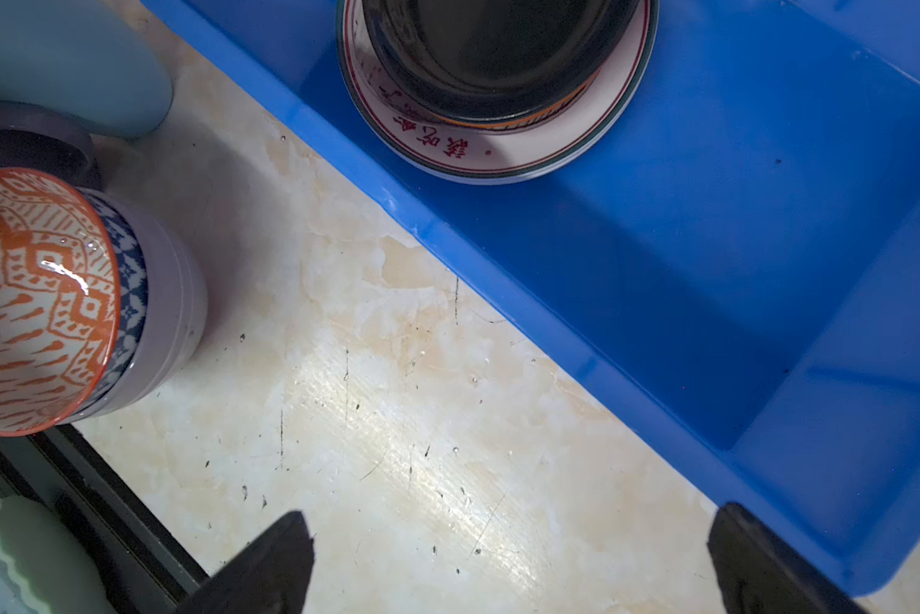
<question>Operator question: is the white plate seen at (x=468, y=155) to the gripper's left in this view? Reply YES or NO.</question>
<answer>YES.</answer>
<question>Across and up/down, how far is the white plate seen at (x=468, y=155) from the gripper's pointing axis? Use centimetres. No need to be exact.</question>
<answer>The gripper should go 2 centimetres to the left and 5 centimetres up.</answer>
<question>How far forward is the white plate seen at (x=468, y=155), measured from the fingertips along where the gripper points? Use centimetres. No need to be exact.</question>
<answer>18 centimetres in the pointing direction.</answer>
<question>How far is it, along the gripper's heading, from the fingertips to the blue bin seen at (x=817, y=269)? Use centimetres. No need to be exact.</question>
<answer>14 centimetres ahead.</answer>
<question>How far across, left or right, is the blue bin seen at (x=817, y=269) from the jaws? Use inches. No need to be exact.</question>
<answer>Close to 7 inches to the right.</answer>
